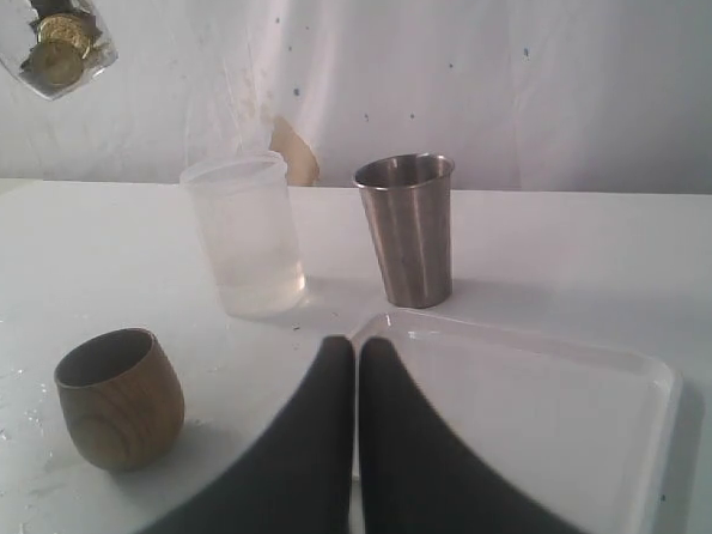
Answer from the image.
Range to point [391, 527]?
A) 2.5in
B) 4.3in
A)
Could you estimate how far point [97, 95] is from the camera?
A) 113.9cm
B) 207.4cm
A)
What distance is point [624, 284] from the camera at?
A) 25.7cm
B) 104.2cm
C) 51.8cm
C)
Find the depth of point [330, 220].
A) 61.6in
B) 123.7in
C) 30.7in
C)
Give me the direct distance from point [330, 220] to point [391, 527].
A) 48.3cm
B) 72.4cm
B)
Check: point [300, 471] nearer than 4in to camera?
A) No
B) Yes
B)
